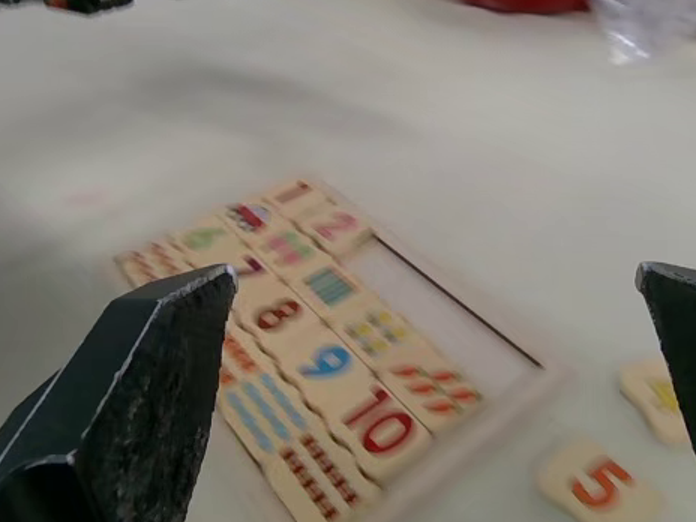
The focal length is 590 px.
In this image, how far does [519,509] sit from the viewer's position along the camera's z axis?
0.641 ft

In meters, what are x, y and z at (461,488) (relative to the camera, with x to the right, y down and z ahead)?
(0.039, 0.079, 0.202)

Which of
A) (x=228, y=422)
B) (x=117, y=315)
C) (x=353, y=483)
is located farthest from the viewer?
(x=228, y=422)

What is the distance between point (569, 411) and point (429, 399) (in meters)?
0.054

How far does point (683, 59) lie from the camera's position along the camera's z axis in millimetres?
447

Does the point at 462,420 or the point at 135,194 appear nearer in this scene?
the point at 462,420

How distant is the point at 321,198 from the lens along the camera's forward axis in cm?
33.1

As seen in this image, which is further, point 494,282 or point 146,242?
point 146,242

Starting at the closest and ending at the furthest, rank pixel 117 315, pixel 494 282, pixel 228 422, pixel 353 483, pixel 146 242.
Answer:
1. pixel 117 315
2. pixel 353 483
3. pixel 228 422
4. pixel 494 282
5. pixel 146 242

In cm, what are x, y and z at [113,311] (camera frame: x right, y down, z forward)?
(-3.0, 0.6, 7.6)

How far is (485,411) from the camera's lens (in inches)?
8.79

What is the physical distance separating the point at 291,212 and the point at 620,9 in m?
0.354

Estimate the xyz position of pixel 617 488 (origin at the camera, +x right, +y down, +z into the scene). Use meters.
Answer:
(0.093, 0.078, 0.197)

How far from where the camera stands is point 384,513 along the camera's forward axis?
197mm

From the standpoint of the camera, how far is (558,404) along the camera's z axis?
224 mm

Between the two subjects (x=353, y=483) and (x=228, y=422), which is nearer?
(x=353, y=483)

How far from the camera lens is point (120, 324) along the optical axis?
0.073 meters

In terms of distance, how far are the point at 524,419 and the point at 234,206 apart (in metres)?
0.194

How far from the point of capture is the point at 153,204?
1.121 feet

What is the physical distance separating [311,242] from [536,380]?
13.2 centimetres

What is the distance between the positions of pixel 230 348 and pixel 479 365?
10.5cm

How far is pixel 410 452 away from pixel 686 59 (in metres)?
0.413

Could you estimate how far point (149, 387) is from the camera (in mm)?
71
